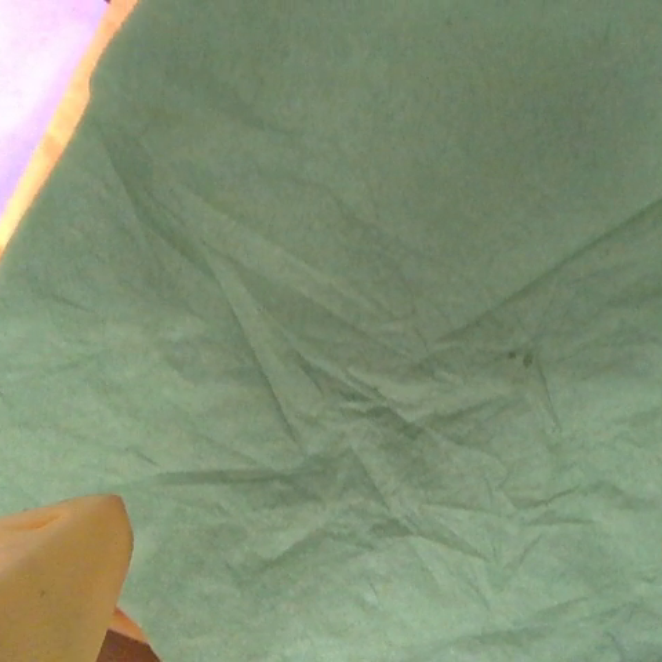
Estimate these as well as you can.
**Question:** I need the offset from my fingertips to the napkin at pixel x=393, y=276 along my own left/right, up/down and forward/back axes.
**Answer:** Left 0.0 inches, up 1.3 inches, forward 1.4 inches

